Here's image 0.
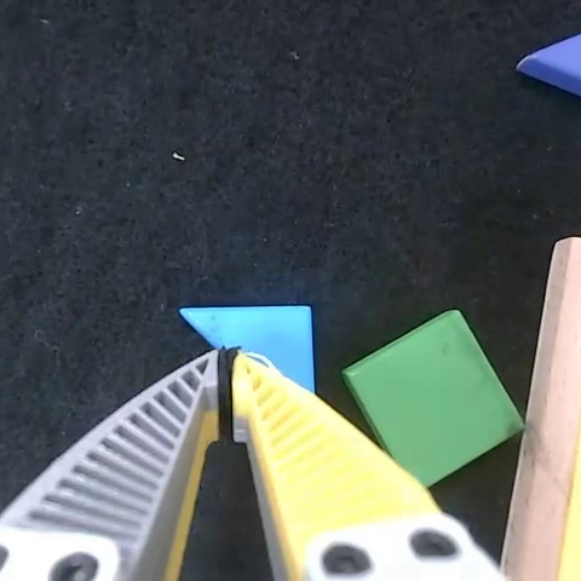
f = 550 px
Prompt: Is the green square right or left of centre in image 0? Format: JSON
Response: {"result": "right"}

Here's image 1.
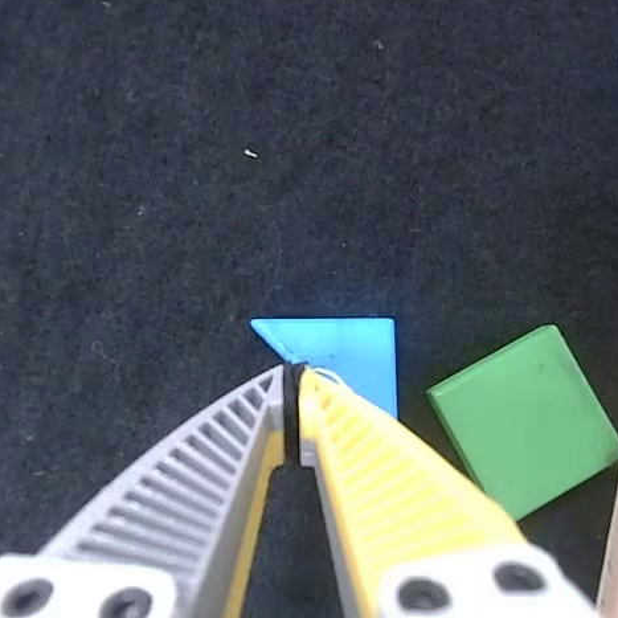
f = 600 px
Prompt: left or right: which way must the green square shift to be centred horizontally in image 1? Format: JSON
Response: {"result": "left"}

